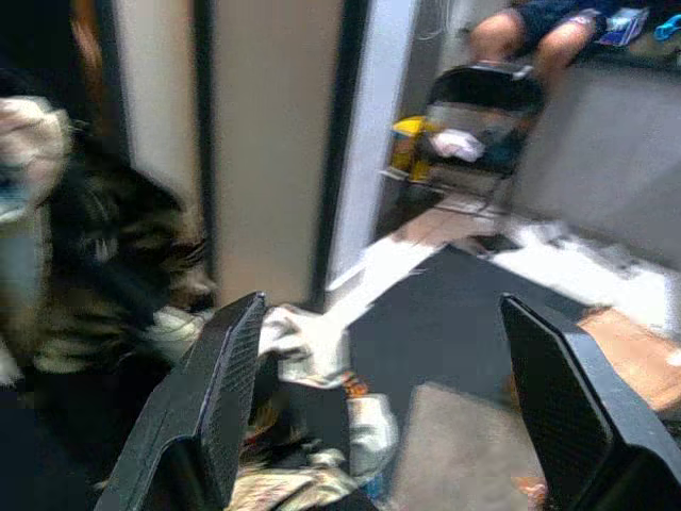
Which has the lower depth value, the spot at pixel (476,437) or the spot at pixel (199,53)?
the spot at pixel (199,53)
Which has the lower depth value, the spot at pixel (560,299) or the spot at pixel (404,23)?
the spot at pixel (404,23)
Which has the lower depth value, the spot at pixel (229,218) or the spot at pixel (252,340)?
the spot at pixel (252,340)
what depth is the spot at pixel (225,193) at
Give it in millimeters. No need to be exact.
around 939mm
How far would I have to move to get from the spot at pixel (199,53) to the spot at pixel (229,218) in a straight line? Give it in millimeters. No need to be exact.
around 341mm
